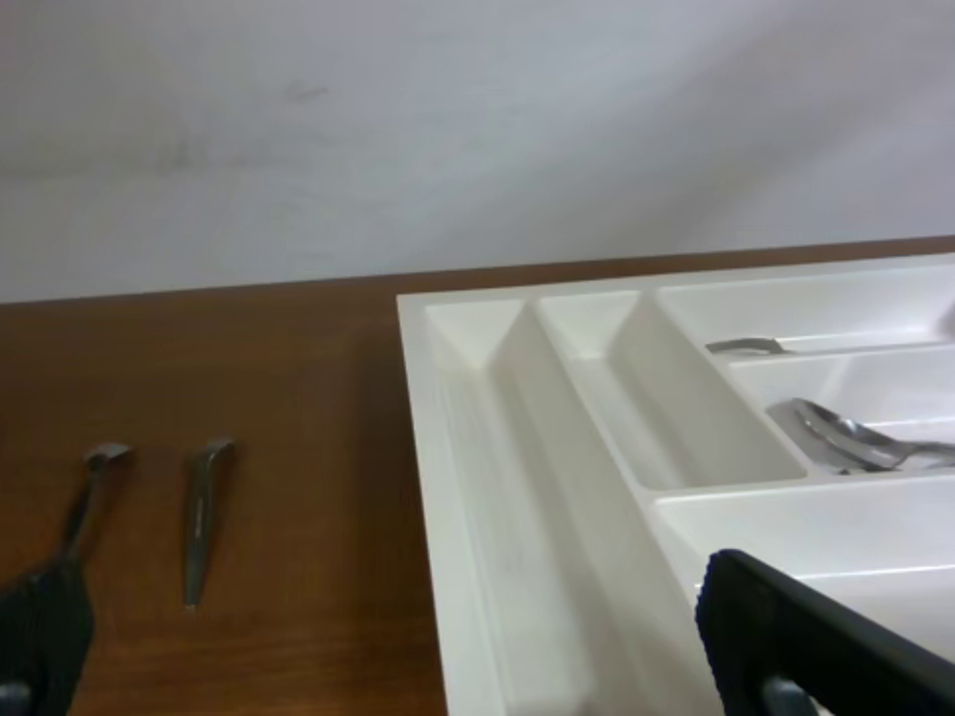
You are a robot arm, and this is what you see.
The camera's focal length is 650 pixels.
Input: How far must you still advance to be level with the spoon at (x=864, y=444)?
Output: ~22.8cm
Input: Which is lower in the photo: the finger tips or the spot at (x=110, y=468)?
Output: The finger tips
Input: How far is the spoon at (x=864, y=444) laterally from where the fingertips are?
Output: 25.8cm right
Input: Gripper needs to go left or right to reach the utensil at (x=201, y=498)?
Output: Left
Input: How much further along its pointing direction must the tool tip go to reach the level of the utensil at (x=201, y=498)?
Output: ~21.9cm
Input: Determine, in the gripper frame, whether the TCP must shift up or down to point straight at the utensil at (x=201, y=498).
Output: Down
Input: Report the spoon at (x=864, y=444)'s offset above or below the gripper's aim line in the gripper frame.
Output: 12.6cm down
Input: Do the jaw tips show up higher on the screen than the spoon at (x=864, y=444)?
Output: No
